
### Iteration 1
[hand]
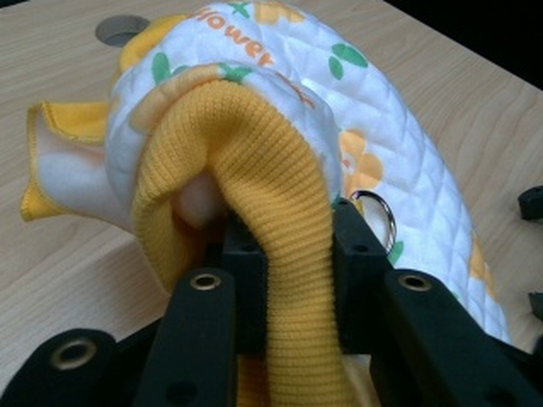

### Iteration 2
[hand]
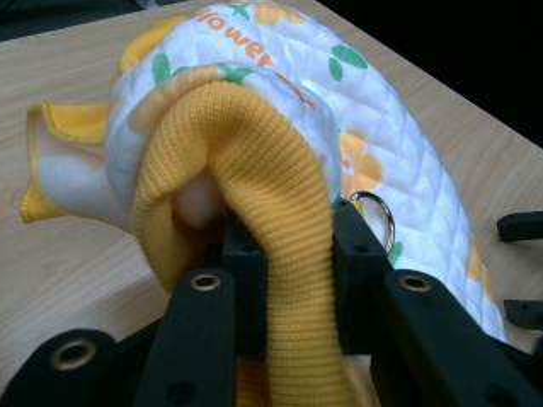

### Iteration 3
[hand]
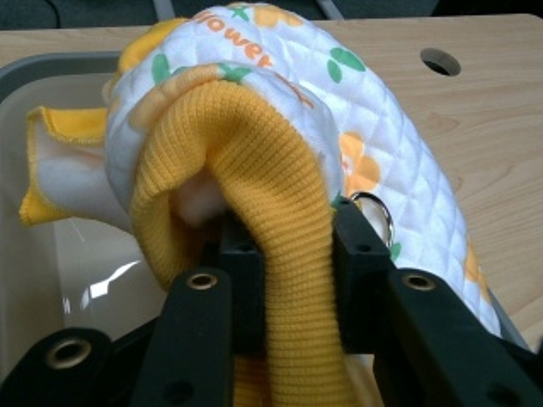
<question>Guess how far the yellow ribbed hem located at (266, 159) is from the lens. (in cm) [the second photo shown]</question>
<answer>7.9 cm</answer>
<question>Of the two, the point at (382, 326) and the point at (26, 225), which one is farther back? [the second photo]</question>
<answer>The point at (26, 225)</answer>
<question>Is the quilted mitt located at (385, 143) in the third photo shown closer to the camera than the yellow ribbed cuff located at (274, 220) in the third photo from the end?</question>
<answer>No</answer>
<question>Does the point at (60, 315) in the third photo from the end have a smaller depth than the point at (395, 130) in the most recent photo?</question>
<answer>No</answer>
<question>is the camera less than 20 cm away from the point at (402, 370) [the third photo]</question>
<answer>Yes</answer>
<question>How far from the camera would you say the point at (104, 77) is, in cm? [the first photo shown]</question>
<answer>27.0 cm</answer>
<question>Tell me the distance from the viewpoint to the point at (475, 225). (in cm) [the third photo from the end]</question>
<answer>24.2 cm</answer>
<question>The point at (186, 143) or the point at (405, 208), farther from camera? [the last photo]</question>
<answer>The point at (405, 208)</answer>
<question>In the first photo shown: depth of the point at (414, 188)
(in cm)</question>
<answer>12.5 cm</answer>
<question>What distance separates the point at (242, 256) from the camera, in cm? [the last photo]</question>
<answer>7.6 cm</answer>
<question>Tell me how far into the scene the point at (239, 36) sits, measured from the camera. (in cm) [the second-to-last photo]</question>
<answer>10.1 cm</answer>
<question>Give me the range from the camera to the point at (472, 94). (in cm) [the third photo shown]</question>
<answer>40.8 cm</answer>
